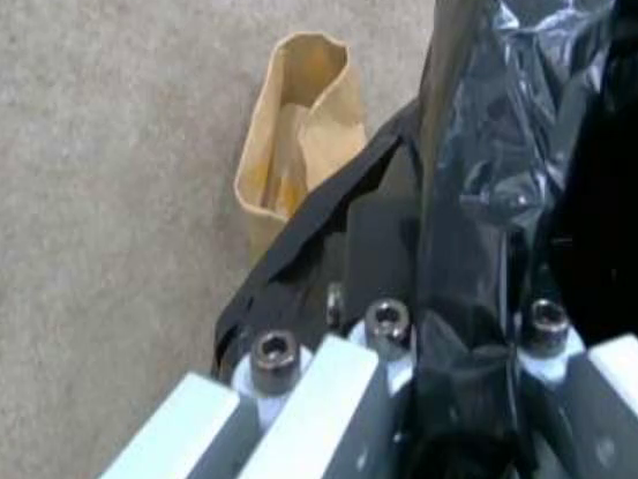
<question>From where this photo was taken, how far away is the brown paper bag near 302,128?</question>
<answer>about 50.6 centimeters</answer>
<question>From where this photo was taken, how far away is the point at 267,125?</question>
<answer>about 47.9 centimeters</answer>
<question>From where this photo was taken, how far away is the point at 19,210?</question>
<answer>about 47.2 centimeters</answer>
